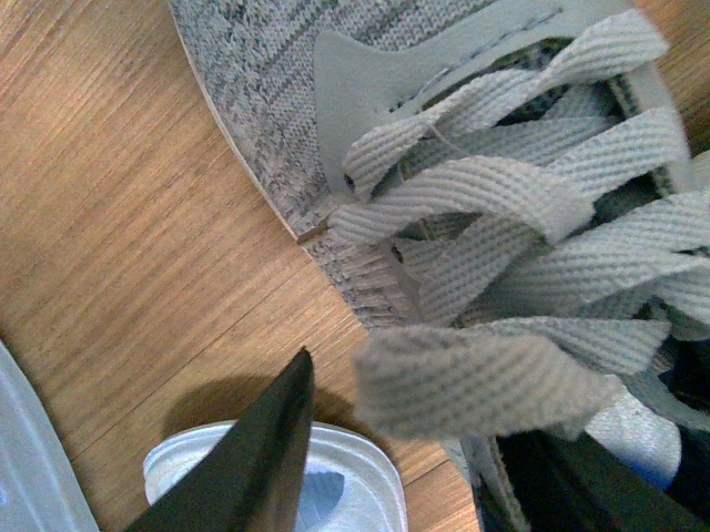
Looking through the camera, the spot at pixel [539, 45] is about 2.6 inches away.
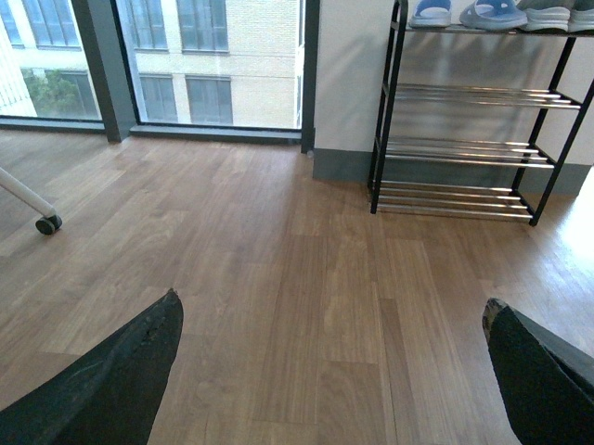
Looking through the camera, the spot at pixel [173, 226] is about 43.1 inches away.
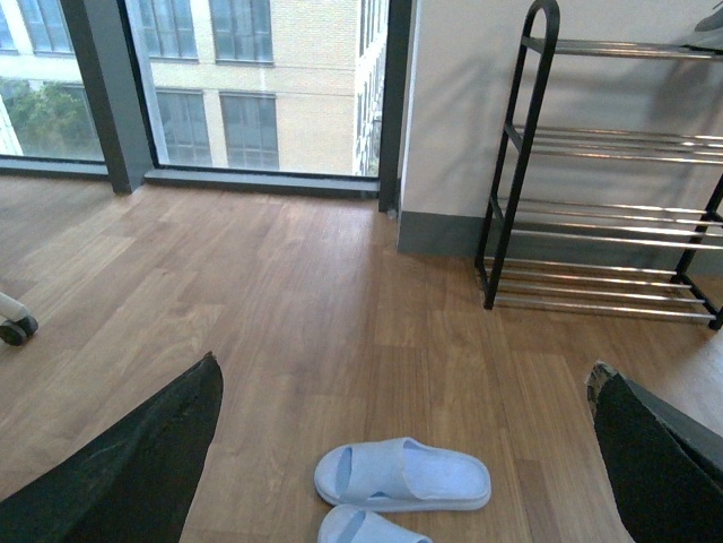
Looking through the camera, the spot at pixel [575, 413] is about 28.4 inches away.
